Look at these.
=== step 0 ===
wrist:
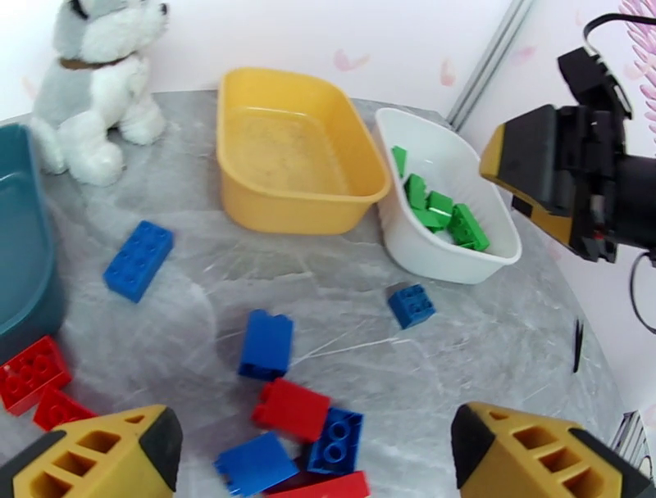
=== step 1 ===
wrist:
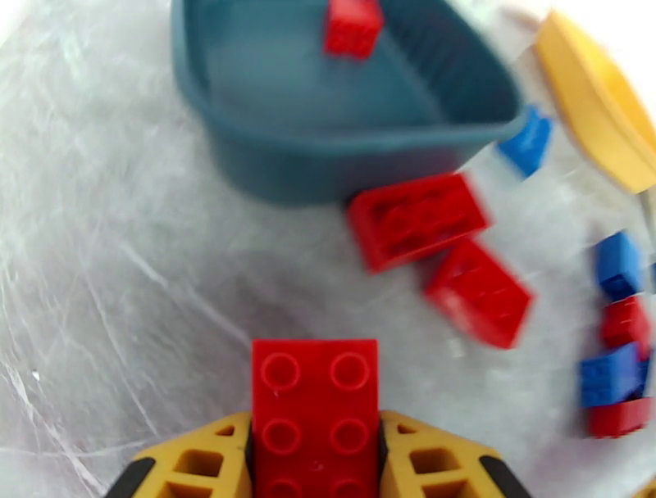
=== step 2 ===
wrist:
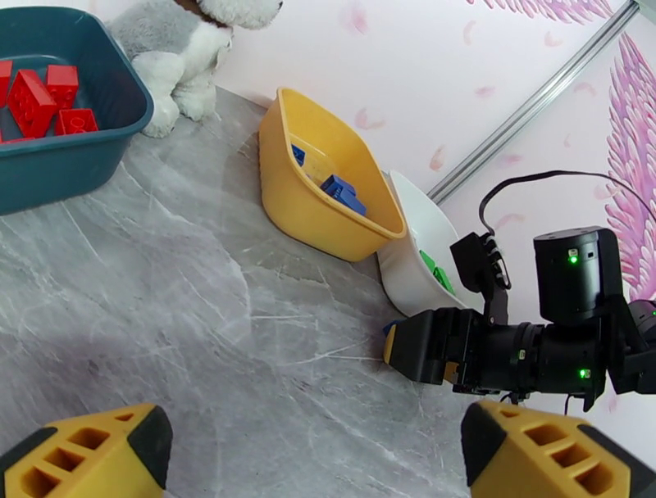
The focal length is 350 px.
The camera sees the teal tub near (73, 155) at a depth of 15.2cm.
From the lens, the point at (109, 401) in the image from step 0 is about 18.8cm away.
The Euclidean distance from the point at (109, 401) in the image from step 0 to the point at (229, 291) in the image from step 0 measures 13.3cm.
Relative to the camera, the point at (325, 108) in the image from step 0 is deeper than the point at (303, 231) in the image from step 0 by 11.6cm.
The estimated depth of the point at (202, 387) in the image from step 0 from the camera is 21.9cm.
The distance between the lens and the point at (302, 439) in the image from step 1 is 7.4cm.
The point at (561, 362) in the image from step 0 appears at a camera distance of 34.3cm.
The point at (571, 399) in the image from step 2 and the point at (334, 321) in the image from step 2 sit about 55.8cm from each other.
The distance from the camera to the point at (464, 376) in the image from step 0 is 29.0cm.
